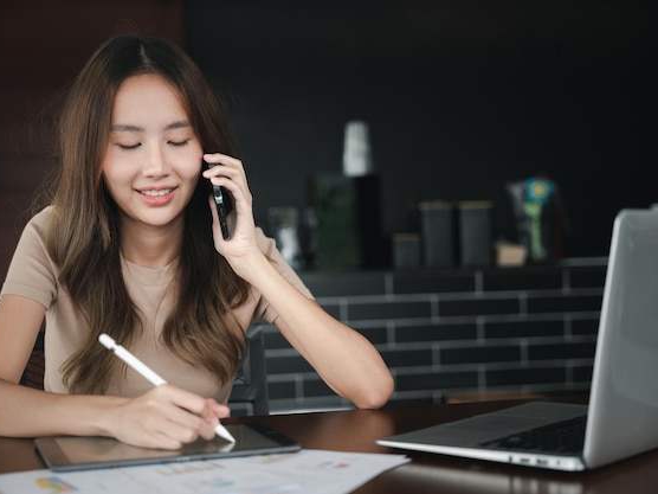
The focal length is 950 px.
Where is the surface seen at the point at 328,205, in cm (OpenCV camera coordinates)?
(0, -17, 384)

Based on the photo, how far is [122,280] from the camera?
1812mm

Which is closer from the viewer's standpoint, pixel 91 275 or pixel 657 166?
pixel 91 275

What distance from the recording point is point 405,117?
4.30 metres

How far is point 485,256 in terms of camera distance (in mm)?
3808

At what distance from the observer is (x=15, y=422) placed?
1.33 metres

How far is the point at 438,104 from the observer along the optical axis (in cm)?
433

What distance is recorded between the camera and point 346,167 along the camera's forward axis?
4.04 m

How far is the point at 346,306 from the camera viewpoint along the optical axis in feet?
11.7

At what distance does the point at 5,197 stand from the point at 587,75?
8.72ft

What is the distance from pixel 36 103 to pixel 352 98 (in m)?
1.37

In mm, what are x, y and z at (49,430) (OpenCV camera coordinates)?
(-382, 251, 1294)

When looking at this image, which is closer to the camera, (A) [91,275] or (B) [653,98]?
(A) [91,275]

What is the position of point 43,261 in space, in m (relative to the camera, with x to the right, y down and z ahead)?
(-0.52, 0.03, 1.73)

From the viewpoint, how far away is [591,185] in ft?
14.5

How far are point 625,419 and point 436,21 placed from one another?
11.4ft

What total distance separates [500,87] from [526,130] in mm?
234

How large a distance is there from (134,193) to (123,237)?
0.52 ft

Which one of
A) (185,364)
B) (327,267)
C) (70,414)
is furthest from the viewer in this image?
(327,267)

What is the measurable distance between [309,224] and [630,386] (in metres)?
2.96

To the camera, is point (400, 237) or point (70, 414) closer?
point (70, 414)

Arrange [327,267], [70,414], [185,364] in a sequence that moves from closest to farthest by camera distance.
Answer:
[70,414] → [185,364] → [327,267]

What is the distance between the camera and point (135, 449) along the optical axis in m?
1.18
